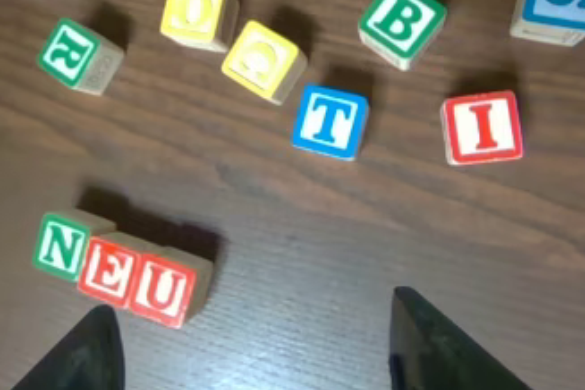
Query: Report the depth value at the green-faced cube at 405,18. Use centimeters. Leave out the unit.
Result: 26.7
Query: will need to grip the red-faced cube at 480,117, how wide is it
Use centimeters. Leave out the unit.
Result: 3.2
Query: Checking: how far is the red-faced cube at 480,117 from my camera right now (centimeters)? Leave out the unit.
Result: 25.5
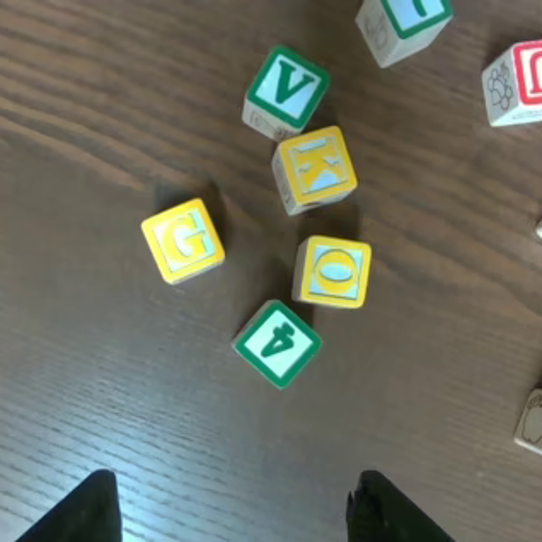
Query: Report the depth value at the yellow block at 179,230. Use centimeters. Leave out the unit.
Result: 24.9
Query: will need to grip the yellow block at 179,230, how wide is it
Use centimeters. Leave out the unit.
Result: 2.9
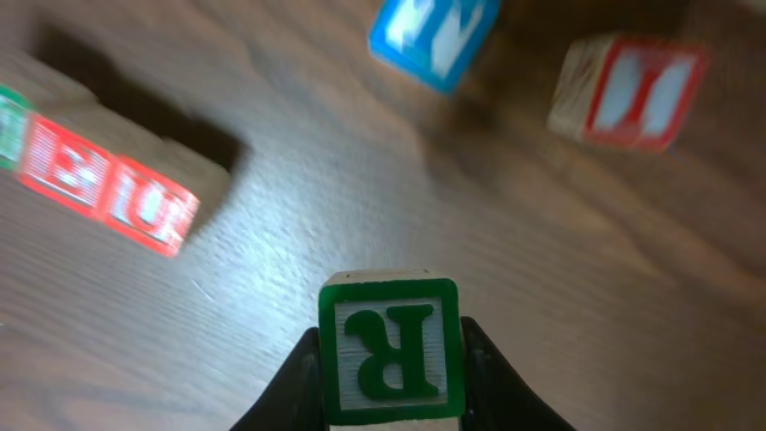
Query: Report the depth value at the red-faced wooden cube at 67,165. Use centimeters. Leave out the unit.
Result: 13.7
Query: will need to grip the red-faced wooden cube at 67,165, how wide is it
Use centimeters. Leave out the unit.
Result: 3.0
